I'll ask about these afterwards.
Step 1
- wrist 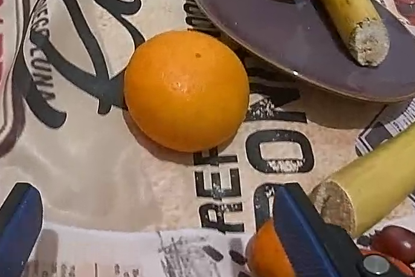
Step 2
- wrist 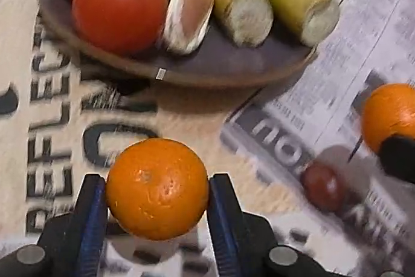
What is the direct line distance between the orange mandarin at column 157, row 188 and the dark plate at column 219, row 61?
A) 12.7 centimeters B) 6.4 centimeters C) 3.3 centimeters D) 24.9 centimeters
A
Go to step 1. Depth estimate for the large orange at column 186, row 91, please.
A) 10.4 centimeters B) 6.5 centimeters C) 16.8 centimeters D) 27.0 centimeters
C
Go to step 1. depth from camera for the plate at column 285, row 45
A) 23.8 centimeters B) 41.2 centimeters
A
